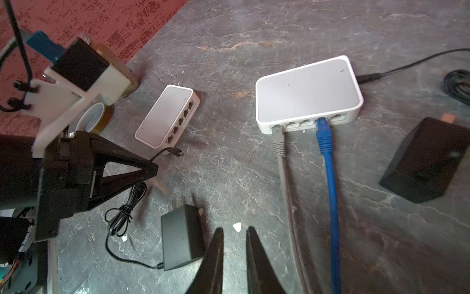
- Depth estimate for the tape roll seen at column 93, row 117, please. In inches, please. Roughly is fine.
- 15 in
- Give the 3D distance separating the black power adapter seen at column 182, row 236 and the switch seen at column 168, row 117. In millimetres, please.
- 161 mm
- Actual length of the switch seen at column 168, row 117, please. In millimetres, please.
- 104 mm
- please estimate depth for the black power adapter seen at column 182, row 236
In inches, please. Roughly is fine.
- 7 in
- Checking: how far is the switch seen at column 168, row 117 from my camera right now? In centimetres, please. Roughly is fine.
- 25 cm
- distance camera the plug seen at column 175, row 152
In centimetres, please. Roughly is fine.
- 24 cm
